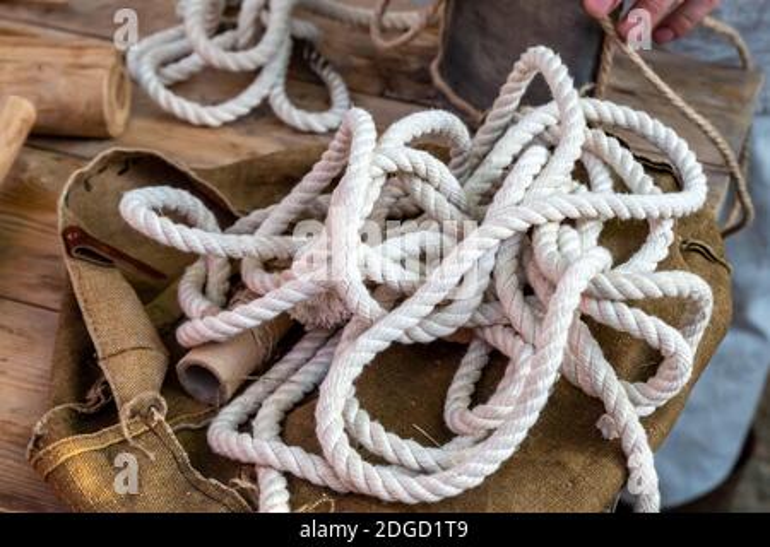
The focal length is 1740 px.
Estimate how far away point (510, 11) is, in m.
1.486
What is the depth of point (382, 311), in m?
1.195
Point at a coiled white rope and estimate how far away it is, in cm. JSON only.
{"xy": [469, 284], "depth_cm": 120.8}
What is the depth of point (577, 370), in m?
1.211
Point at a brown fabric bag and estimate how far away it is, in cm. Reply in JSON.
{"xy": [394, 388], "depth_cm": 123.9}
